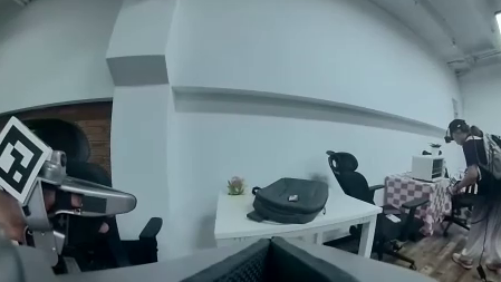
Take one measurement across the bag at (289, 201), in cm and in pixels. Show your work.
Physical size ≈ 32.5 cm
Edge pixels: (253, 201), (326, 201)
Size in the image = 326 - 253 = 73 px
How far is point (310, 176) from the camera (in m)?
1.50
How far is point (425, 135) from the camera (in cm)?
220.5
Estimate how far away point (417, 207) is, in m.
1.43
